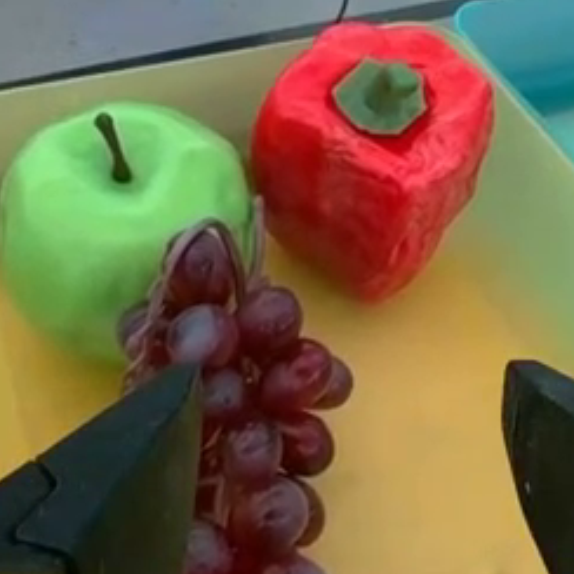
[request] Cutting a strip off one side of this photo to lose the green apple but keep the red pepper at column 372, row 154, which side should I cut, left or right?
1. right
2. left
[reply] 2.
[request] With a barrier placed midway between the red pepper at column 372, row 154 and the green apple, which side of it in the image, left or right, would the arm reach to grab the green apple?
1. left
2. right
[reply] 1.
